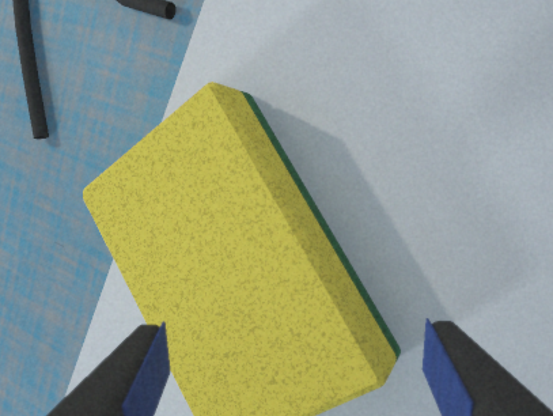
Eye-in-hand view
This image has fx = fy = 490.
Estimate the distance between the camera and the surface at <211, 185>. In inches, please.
approximately 5.6 inches
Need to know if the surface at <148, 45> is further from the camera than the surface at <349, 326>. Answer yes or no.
yes
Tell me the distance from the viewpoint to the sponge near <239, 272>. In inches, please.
approximately 5.5 inches
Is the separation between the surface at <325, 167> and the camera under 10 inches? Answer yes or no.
yes
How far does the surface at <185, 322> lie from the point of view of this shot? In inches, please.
approximately 5.9 inches
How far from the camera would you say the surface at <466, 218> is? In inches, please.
approximately 5.4 inches
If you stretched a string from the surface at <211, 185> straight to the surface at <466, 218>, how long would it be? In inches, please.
approximately 2.9 inches
